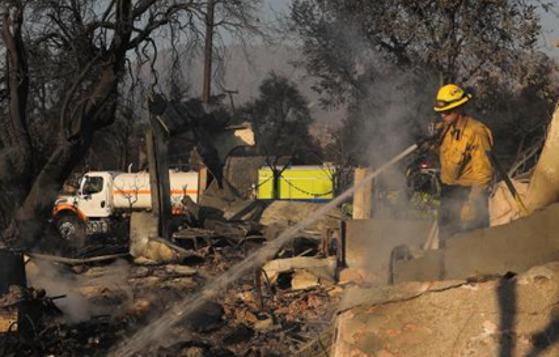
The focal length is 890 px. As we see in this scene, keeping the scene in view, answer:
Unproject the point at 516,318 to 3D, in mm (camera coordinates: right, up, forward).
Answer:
(1316, -781, 4987)

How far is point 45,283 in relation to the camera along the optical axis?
41.8ft

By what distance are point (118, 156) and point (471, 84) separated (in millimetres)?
14467

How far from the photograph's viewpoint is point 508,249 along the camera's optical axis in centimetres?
646

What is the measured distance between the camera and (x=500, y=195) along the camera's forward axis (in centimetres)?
747

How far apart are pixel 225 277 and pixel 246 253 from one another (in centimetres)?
166

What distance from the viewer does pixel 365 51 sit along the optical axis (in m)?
27.6

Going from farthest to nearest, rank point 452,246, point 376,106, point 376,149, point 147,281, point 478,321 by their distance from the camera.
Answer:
point 376,106
point 376,149
point 147,281
point 452,246
point 478,321

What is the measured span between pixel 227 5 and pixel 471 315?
74.6ft

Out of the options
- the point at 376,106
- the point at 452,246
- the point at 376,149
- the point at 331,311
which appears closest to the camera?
the point at 452,246

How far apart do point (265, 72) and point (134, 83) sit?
100ft

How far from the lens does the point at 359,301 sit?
5.42m

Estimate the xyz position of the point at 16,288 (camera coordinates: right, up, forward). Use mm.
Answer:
(-2679, -1118, 8859)

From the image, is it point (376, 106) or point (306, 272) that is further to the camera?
point (376, 106)

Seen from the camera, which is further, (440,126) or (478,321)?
(440,126)

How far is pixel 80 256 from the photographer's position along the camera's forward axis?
52.3ft

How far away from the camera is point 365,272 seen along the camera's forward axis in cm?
1166

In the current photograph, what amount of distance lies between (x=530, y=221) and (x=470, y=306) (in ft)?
4.85

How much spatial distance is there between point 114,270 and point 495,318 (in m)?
9.64

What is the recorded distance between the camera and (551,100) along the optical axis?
23.2 metres

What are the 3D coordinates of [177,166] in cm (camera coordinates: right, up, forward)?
(-287, 33, 2485)

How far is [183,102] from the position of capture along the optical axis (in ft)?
56.3
